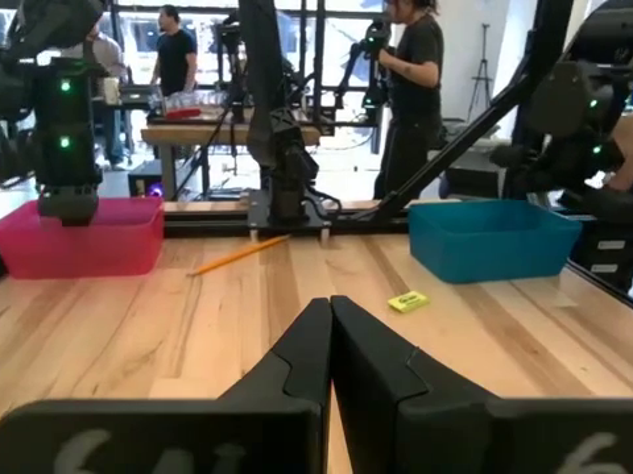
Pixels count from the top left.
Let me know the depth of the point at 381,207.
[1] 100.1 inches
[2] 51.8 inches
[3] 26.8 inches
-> 3
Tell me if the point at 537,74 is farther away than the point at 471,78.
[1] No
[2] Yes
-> 1
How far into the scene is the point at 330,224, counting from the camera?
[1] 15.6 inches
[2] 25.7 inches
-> 2
